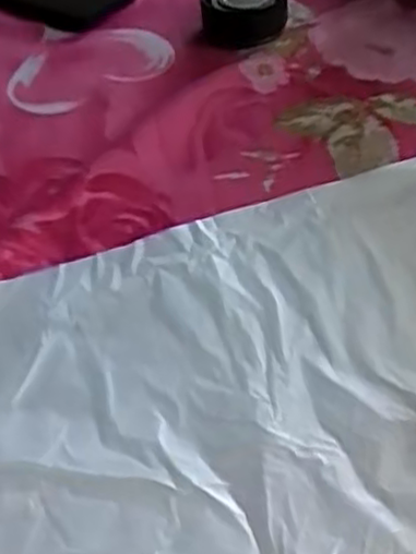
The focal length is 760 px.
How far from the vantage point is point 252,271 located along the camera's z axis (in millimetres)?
432

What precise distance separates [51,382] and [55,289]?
0.06m

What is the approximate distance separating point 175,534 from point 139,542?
0.02 metres

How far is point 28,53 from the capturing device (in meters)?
0.59

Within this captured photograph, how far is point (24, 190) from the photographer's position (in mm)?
492

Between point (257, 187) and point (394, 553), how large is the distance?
0.24 meters

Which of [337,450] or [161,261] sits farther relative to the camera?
[161,261]

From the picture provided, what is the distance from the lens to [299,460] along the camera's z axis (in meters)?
0.35

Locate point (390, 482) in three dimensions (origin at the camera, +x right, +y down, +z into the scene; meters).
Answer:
(0.083, 0.094, 0.346)

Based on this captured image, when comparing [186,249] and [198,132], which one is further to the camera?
[198,132]

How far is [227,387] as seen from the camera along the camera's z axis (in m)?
0.38

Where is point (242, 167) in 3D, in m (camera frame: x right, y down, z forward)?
(0.023, -0.072, 0.496)

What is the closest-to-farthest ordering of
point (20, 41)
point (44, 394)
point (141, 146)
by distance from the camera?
1. point (44, 394)
2. point (141, 146)
3. point (20, 41)

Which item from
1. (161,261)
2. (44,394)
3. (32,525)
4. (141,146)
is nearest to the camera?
(32,525)

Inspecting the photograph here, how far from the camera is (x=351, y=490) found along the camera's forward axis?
1.134 ft

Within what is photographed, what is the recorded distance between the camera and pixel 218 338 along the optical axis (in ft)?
1.33

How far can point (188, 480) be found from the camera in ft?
1.15

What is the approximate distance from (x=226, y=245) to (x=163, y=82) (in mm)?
175

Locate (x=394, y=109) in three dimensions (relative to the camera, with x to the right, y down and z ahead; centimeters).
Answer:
(13.0, -11.6, 52.2)

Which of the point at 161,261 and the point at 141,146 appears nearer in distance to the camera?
the point at 161,261

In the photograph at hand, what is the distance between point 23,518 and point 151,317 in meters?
0.12

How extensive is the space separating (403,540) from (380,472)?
32 mm

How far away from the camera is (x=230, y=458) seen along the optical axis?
0.36 metres
